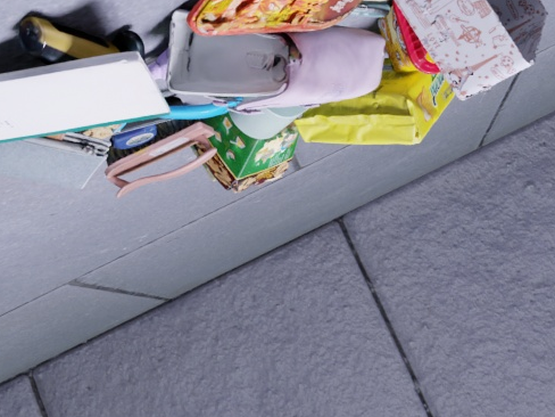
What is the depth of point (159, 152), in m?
1.28
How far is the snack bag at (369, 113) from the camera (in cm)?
137.0
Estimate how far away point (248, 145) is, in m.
1.31
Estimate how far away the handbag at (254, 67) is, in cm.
105.0
